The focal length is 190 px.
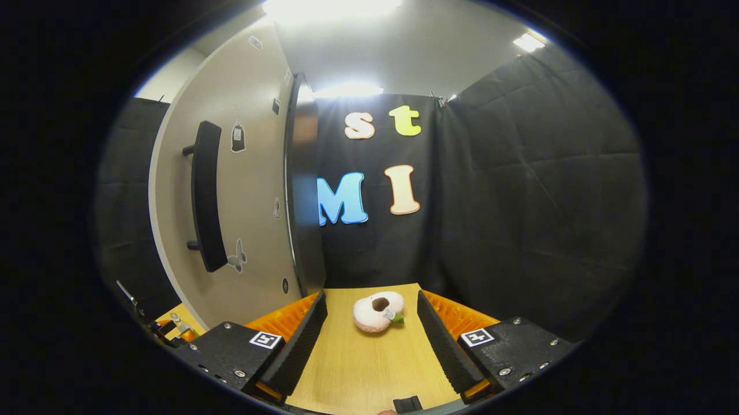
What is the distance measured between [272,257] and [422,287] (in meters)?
0.889

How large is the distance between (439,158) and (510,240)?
2.197ft

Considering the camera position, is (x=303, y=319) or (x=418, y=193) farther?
(x=418, y=193)

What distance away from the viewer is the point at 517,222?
1.781 feet

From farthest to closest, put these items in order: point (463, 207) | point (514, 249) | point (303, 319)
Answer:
point (463, 207)
point (514, 249)
point (303, 319)

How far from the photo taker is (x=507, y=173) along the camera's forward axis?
1.918 feet

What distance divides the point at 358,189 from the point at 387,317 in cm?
71.1

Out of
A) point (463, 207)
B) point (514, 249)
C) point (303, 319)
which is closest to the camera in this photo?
point (303, 319)

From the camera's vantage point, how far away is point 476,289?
0.683m

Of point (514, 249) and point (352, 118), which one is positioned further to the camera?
point (352, 118)

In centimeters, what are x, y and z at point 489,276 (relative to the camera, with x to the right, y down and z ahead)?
(51.3, 31.6, 63.1)

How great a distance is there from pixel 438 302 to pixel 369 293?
2.430 ft

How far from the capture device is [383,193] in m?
0.972

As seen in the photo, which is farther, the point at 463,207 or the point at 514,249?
the point at 463,207

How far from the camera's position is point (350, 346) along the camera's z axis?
40.7 cm

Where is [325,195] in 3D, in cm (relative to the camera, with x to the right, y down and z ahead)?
(-24.2, -9.9, 96.4)

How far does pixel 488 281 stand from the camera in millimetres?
632

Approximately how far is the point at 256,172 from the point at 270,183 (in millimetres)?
56

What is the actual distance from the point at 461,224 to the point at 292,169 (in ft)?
2.607

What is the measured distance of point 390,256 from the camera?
954mm

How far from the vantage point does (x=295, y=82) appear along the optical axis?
37.1 centimetres

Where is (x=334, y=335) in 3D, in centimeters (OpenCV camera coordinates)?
(-11.4, 44.8, 45.5)

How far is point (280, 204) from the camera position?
37.2 cm
